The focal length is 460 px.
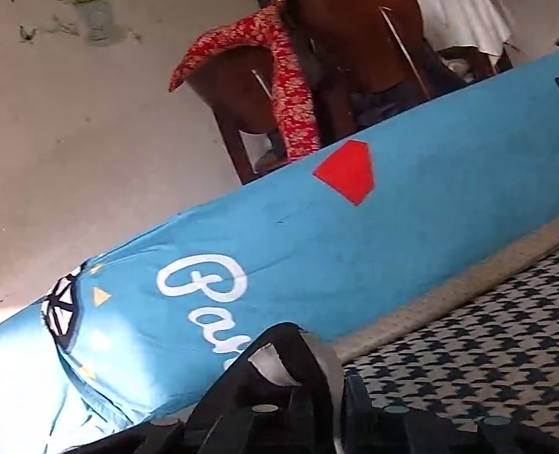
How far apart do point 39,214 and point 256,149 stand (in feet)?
2.48

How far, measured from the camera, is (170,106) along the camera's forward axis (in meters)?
1.57

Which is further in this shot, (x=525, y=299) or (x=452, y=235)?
(x=452, y=235)

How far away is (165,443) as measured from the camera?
78 mm

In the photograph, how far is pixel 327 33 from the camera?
3.668ft

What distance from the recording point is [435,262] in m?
0.44

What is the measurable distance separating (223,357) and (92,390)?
15.2 centimetres

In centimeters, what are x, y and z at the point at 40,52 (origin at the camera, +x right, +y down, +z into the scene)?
(-73.5, -54.8, 121.8)

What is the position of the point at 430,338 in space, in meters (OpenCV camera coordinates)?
(0.132, 0.097, 0.385)

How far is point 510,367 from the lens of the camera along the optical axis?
1.003ft

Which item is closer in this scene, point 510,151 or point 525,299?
point 525,299

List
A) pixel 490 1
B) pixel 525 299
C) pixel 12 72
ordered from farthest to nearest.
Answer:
pixel 490 1
pixel 12 72
pixel 525 299

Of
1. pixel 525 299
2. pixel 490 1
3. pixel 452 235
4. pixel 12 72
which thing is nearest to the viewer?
pixel 525 299

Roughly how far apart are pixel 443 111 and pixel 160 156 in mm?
1183

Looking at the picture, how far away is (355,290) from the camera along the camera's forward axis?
441mm

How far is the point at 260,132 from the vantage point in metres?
1.51

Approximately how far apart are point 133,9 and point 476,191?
60.03 inches

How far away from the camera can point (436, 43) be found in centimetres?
139.2

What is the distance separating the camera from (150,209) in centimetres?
142.4

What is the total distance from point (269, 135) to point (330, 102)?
15.05 inches

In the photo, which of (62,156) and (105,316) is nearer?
(105,316)

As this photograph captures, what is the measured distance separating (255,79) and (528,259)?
1.09m

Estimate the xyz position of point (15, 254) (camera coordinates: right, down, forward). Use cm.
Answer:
(-69.1, 5.3, 107.3)
